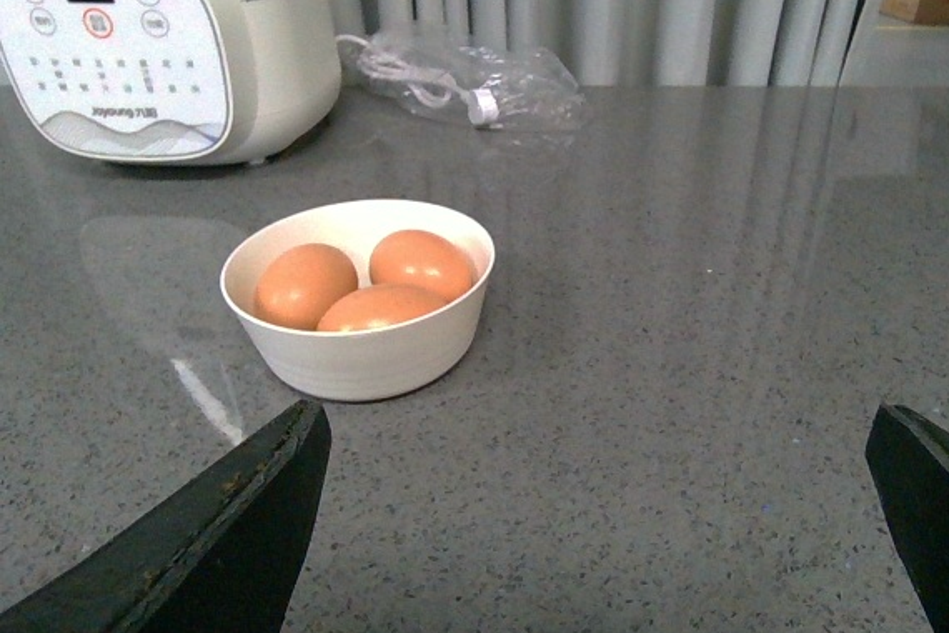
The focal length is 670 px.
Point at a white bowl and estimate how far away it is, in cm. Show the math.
Location: (378, 363)
Endpoints: (227, 300), (481, 300)
Size in pixels = 481 - 227 = 254 px
Actual size: about 10.3 cm
Distance from the camera = focal length * actual size / size in pixels = 670 * 10.3 / 254 = 27.2 cm
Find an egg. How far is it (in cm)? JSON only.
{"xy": [312, 274], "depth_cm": 29.0}
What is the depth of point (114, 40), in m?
0.42
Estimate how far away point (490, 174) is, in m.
0.50
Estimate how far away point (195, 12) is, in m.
0.41
